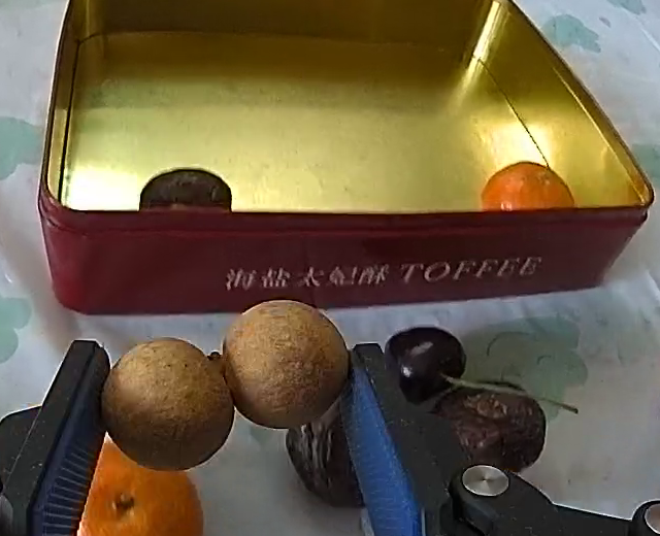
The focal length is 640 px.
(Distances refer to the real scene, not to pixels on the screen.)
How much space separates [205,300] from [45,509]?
0.451ft

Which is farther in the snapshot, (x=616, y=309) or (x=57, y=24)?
(x=57, y=24)

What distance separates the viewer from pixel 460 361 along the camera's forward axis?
20.8cm

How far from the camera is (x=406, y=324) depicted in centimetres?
23.5

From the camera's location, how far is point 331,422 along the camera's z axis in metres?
0.17

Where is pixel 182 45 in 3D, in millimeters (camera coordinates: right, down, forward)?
(-76, -116, 311)

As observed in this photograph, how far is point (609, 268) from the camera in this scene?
0.919 ft

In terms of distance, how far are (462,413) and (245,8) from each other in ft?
0.76

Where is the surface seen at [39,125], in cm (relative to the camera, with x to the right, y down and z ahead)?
(-12.8, -6.2, 25.4)

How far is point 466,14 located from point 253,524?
29.2 centimetres

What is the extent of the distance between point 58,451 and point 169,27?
0.904 ft

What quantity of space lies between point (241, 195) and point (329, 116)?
7.1 centimetres

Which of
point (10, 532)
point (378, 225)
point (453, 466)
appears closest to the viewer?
point (10, 532)

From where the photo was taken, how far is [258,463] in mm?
189

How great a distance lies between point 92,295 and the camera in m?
0.19

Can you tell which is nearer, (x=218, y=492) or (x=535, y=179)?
(x=218, y=492)

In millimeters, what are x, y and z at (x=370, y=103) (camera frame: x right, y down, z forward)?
(22, -83, 314)

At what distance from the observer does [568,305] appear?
26.0cm

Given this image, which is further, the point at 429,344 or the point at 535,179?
the point at 535,179

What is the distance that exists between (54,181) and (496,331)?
0.558 feet

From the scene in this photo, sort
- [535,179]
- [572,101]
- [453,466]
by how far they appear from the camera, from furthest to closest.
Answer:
1. [572,101]
2. [535,179]
3. [453,466]

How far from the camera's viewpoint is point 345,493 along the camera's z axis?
0.574 ft

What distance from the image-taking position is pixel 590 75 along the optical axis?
0.39m
